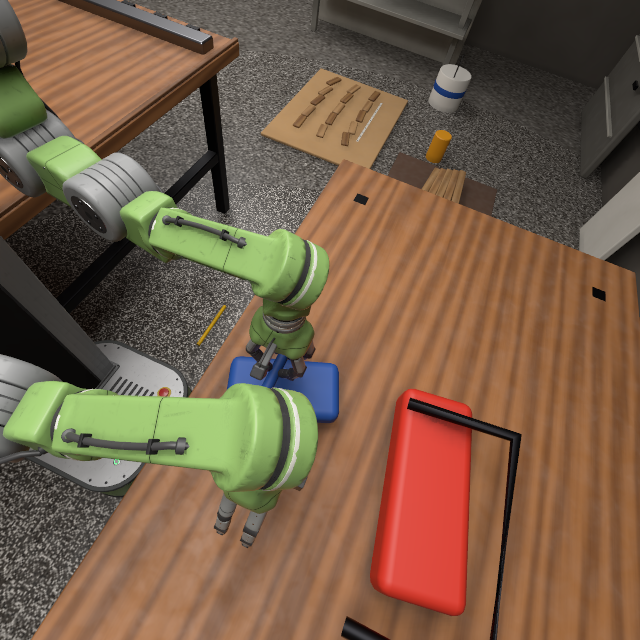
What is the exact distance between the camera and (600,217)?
7.520 feet

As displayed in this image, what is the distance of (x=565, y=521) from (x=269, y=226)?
186.5 cm

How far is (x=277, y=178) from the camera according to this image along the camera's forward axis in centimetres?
233.4

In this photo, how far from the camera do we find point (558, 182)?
274.8 centimetres

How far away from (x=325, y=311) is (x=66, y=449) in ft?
1.964

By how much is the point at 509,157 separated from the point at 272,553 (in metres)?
3.186

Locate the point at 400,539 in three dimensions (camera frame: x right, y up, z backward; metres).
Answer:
(0.126, -0.344, -0.566)

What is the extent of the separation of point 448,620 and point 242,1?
4806 mm

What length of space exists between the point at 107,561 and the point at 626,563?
908 millimetres

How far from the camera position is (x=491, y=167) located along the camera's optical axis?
2726 millimetres

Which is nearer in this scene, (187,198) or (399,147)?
(187,198)

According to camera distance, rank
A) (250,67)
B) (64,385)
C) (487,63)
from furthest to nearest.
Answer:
(487,63) > (250,67) > (64,385)

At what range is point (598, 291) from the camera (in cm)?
101.6

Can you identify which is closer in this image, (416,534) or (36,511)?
(416,534)

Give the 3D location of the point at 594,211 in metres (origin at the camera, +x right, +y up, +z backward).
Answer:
(1.993, 0.788, -2.625)

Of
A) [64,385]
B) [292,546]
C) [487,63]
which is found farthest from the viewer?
[487,63]

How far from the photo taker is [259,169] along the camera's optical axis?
235.4 cm

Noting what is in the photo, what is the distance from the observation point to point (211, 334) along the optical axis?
5.629ft

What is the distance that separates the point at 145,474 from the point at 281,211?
181.3 centimetres

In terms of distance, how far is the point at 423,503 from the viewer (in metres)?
0.597

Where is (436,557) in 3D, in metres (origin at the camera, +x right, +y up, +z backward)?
(0.181, -0.368, -0.561)

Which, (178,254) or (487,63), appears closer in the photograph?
(178,254)

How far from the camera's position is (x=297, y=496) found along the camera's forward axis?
64.9 centimetres
